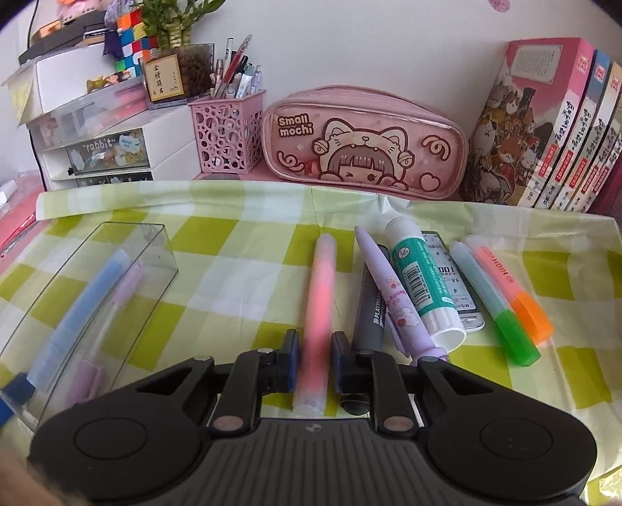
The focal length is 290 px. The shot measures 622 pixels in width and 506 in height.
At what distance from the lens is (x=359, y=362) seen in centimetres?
9.9

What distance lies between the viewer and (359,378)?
0.310ft

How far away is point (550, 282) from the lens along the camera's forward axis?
205 millimetres

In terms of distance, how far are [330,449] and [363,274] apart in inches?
6.12

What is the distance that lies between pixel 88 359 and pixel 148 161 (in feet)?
0.670

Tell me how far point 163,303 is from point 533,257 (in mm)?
327

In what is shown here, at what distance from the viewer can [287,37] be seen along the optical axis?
276 millimetres

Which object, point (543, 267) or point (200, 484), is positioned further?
point (543, 267)

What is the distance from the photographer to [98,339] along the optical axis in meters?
0.152

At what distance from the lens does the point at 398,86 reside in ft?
0.985

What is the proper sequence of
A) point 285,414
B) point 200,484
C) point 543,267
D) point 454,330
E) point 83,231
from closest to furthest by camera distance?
point 200,484, point 285,414, point 454,330, point 543,267, point 83,231

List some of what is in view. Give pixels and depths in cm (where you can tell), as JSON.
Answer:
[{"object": "glue stick", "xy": [424, 284], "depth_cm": 17.1}, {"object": "pink pencil case", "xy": [362, 140], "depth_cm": 27.2}, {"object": "pink highlighter", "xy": [321, 300], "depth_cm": 17.6}, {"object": "grey marker", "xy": [371, 308], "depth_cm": 17.1}, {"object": "calculator", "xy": [447, 273]}, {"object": "purple pen", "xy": [393, 296], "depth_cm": 16.2}]

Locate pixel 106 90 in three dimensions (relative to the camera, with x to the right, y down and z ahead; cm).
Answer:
(-23.4, -20.4, 21.8)

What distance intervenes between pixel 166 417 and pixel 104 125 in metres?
0.344

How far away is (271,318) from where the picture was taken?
0.186 metres

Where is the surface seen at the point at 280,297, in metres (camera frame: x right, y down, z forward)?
(-0.022, 0.019, 0.199)

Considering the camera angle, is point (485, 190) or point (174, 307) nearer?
point (174, 307)

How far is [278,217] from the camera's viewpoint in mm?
271
